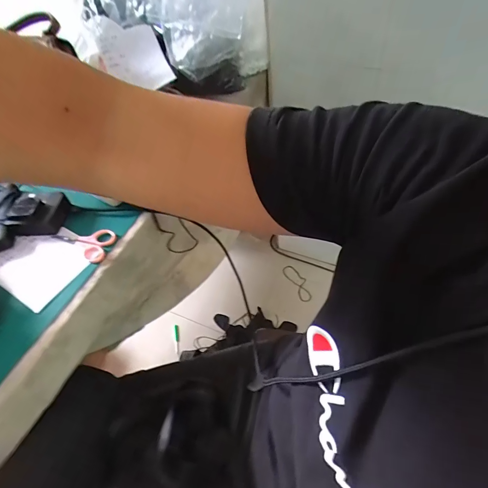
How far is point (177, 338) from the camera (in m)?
1.188
